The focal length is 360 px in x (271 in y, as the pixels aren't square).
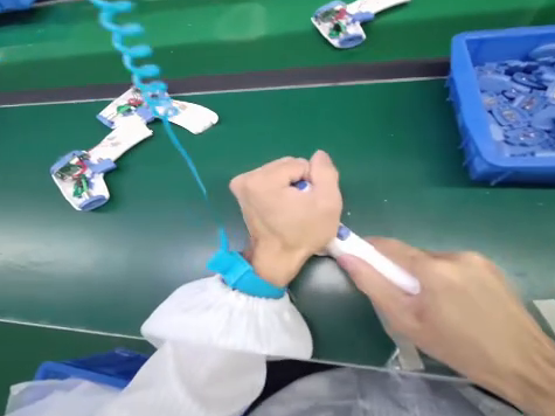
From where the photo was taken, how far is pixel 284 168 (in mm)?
280

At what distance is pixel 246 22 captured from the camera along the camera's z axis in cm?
95.9

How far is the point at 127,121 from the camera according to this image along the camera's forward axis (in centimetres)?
42.1

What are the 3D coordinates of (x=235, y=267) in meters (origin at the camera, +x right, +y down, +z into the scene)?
(-0.032, 0.055, 0.280)

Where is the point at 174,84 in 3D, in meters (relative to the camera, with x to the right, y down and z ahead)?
(-0.135, -0.214, 0.437)

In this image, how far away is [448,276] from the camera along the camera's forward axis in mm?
251

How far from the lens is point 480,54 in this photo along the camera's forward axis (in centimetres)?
34.9

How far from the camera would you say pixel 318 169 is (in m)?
0.281

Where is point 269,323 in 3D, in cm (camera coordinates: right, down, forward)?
(-0.7, 9.5, 26.3)

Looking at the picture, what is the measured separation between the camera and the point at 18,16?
0.646 m

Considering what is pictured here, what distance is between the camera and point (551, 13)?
2.189 feet

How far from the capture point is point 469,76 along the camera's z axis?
0.313m
